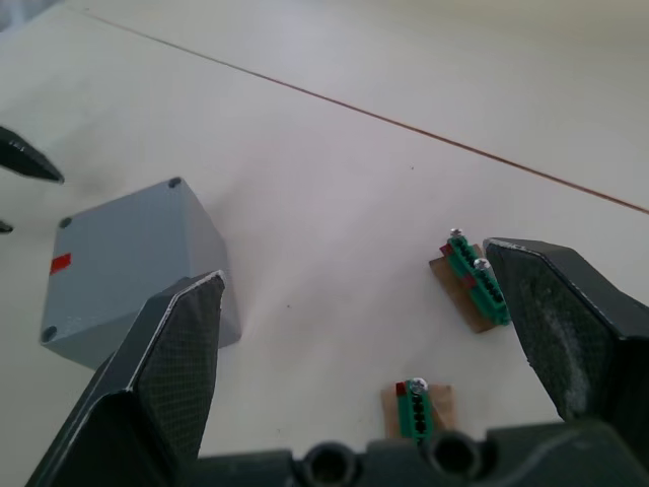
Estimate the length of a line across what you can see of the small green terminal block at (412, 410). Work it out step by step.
Physical span: about 1.3 cm
Endpoints: (398, 412), (432, 409)
Span in the image = sqrt((432 - 398)^2 + (412 - 409)^2) = 34 px
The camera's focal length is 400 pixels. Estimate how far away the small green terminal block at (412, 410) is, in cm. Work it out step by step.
Distance = focal length * physical span / span in the image = 400 * 1.3 / 34 = 15.3 cm
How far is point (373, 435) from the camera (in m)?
0.163
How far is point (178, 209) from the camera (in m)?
0.180
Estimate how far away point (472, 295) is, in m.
0.183
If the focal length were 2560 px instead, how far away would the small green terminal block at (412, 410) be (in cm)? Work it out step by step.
Distance = focal length * physical span / span in the image = 2560 * 1.3 / 34 = 97.9 cm
